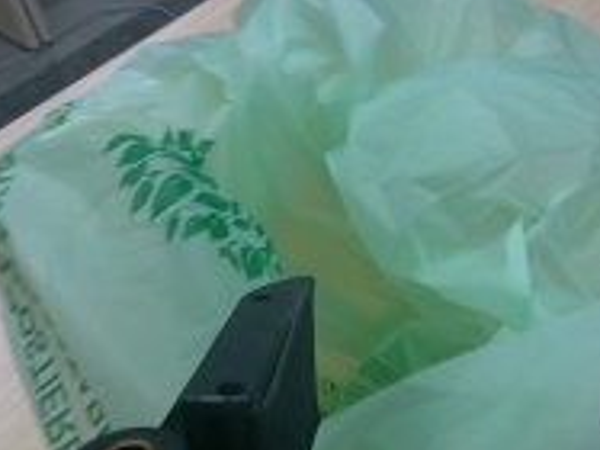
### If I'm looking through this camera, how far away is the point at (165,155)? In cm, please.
17.1 cm.

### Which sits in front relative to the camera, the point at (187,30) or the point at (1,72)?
The point at (187,30).

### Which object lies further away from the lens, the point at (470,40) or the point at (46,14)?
The point at (46,14).

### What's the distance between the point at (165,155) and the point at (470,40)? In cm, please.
10.2 cm.

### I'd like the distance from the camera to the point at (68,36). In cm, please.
179.0 cm.

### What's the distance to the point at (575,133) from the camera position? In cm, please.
17.6 cm.

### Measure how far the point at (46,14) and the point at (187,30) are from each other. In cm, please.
149.8 cm.

